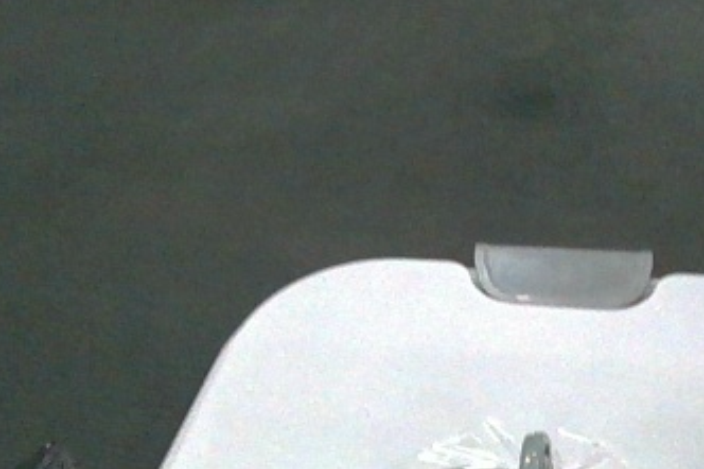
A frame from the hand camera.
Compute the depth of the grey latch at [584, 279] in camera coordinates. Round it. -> 31 centimetres.
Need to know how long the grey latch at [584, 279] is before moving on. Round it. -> 6 centimetres.
